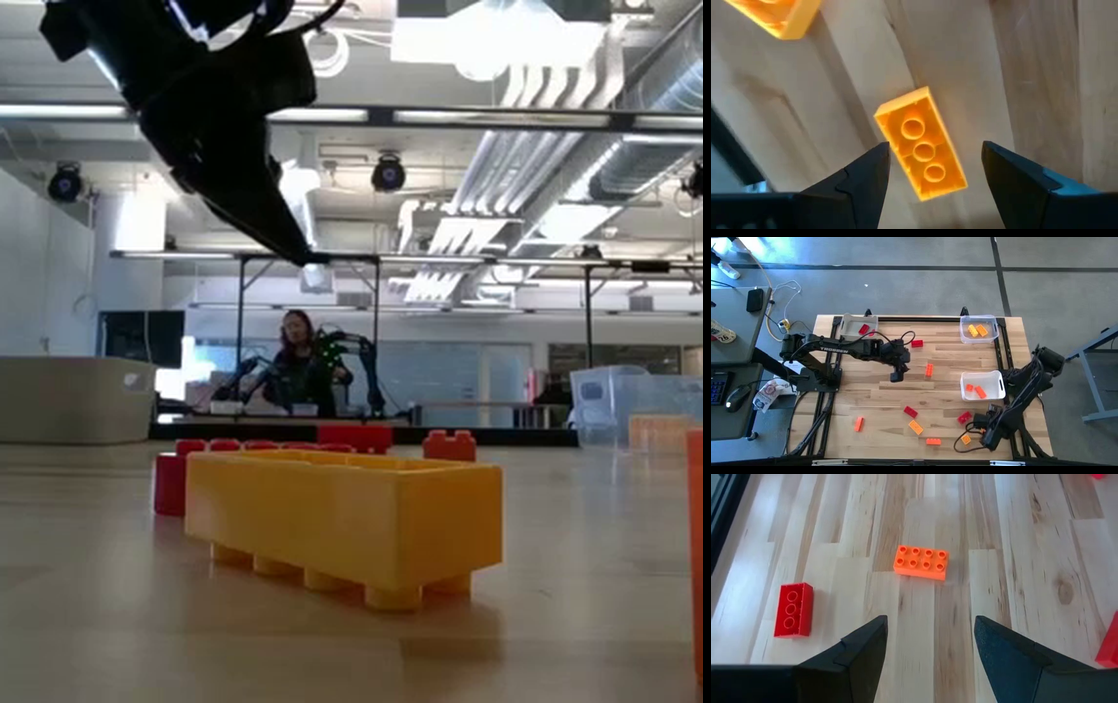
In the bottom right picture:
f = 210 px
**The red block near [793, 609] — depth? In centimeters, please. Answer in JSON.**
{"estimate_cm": 24.8}

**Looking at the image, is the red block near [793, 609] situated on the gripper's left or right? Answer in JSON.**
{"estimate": "left"}

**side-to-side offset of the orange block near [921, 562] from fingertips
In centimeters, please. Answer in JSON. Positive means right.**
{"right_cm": -0.5}

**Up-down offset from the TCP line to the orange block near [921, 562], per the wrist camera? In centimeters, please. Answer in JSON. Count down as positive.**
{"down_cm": -0.2}

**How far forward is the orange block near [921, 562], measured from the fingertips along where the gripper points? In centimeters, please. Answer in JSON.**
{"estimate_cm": 14.8}

